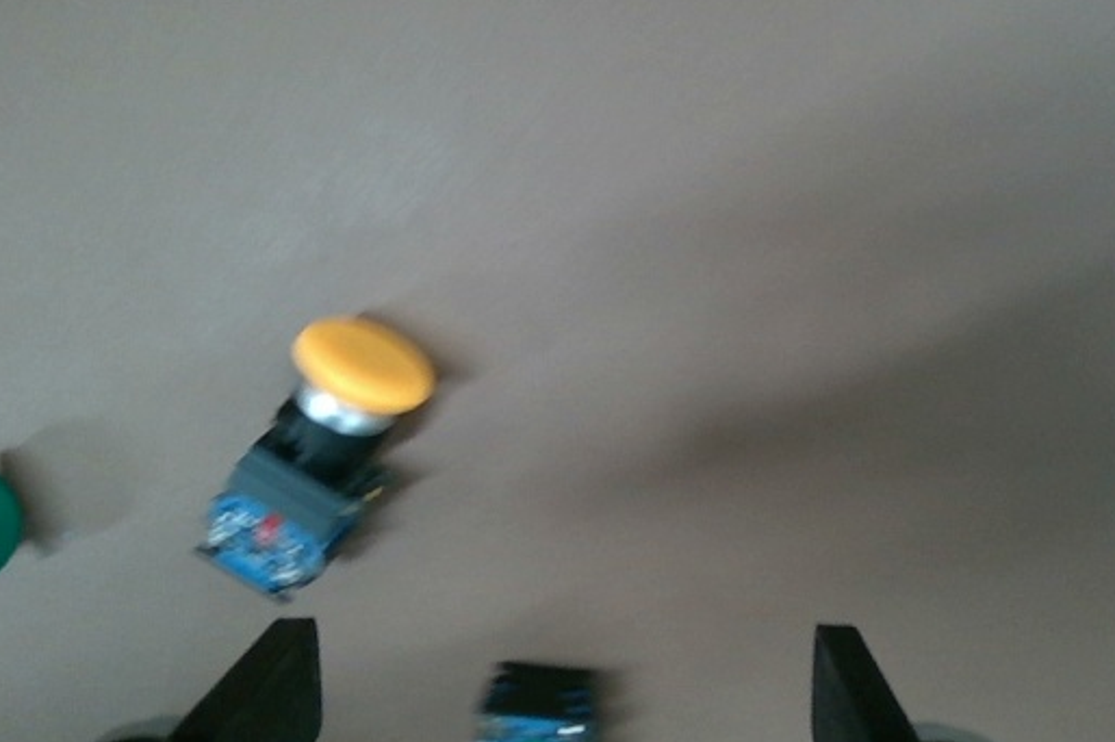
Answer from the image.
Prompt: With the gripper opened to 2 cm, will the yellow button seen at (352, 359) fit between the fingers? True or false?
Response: false

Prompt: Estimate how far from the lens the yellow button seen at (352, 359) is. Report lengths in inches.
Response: 9.3 in

